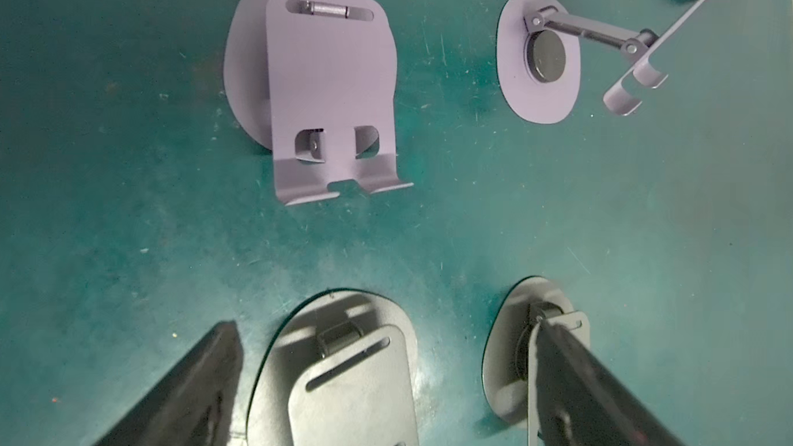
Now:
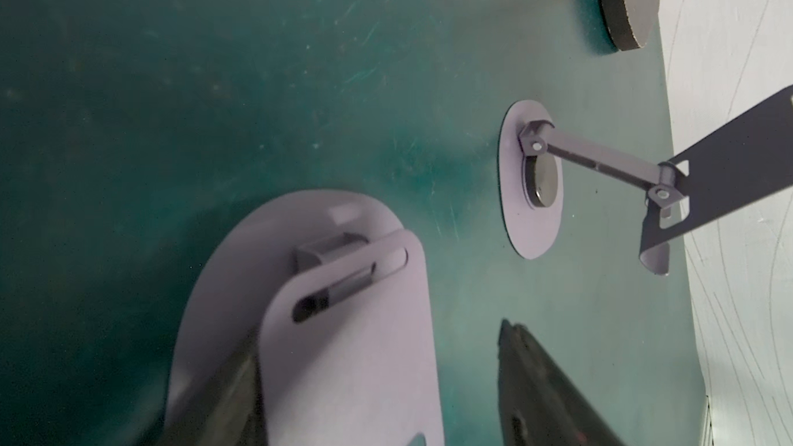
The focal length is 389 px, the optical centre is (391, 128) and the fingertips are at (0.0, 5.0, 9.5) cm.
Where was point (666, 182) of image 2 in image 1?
[638, 40]
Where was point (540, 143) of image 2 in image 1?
[539, 18]
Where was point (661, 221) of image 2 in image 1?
[633, 73]
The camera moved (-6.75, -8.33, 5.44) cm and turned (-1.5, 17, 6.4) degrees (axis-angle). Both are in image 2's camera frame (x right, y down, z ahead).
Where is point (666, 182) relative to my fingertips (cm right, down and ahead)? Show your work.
Same point in image 1: (638, 40)
Lens distortion: small
With the camera's turn undone = (638, 40) rotated by (1.5, -17, -6.4) degrees = (489, 23)
Parallax in x = 489 - 666 = -177 px
Pixels from centre = 489 - 391 = 98 px
Depth = (focal length * move right - pixels from centre * move ahead) / parallax = (389 * (-6.75) - 98 * 5.44) / (-177) = (-2625.75 - 533.12) / (-177) = -3158.87 / (-177) = 17.8 cm
Right of the camera ~ 12.6 cm
Down from the camera ~ 2.3 cm
Offset = (right, down, depth) - fingertips = (12.6, 2.3, 17.8) - (0.0, 5.0, 9.5) = (12.6, -2.7, 8.3) cm
Would closing now pinch that exact spot? no
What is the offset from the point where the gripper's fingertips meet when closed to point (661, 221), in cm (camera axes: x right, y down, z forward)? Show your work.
Same point in image 1: (633, 73)
Lens distortion: small
With the camera's turn undone = (633, 73) rotated by (1.5, -17, -6.4) degrees = (488, 52)
Parallax in x = 488 - 661 = -173 px
Pixels from centre = 488 - 391 = 97 px
Depth = (focal length * move right - pixels from centre * move ahead) / parallax = (389 * (-6.75) - 97 * 5.44) / (-173) = (-2625.75 - 527.68) / (-173) = -3153.43 / (-173) = 18.2 cm
Right of the camera ~ 12.6 cm
Down from the camera ~ 4.1 cm
Offset = (right, down, depth) - fingertips = (12.6, 4.1, 18.2) - (0.0, 5.0, 9.5) = (12.6, -0.9, 8.7) cm
Would closing now pinch that exact spot? no
